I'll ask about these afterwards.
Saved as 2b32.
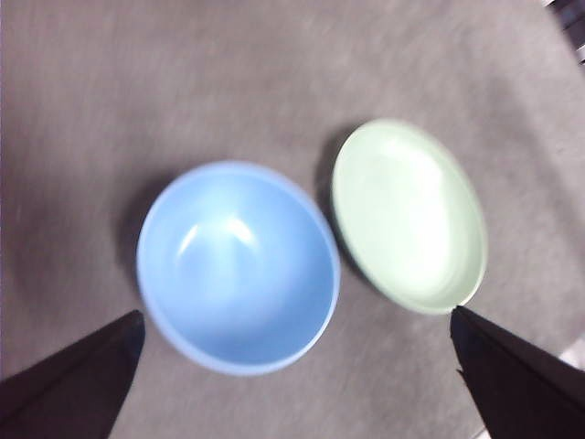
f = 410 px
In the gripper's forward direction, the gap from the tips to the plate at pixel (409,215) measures 30.0 cm.
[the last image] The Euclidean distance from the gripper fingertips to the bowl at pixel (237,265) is 19.6 cm.
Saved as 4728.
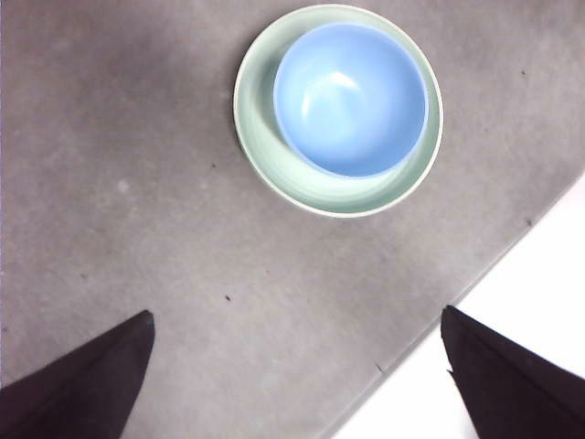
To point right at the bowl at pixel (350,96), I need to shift 4.9 cm to the right and 4.2 cm up.
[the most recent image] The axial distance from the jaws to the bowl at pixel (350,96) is 32.0 cm.
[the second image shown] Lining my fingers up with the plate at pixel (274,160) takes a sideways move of 2.4 cm to the left.
